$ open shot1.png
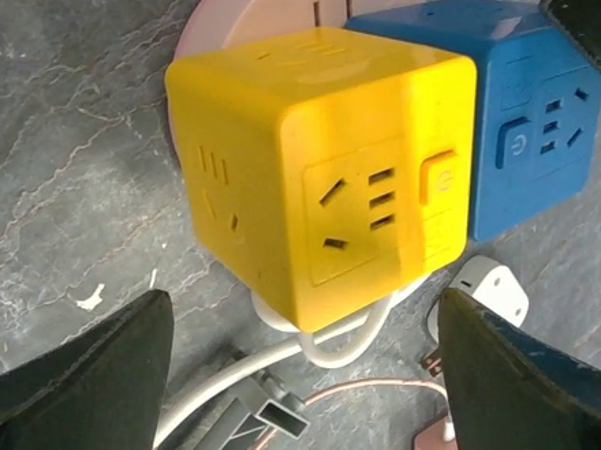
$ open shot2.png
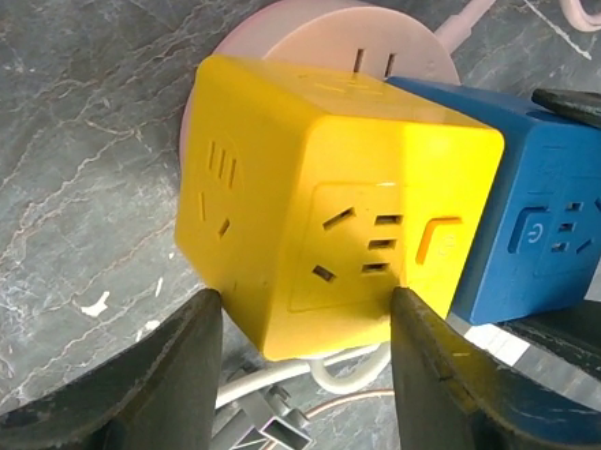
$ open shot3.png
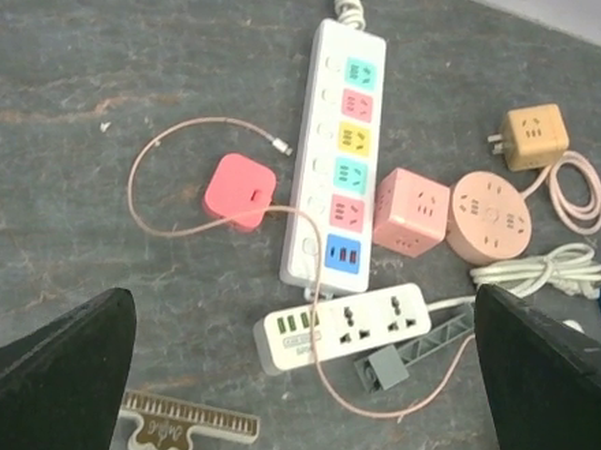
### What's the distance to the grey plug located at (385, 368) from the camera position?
roughly 20.3 inches

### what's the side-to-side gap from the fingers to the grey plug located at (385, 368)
right by 2.7 inches

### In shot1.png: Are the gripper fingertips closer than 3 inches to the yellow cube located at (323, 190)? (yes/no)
yes

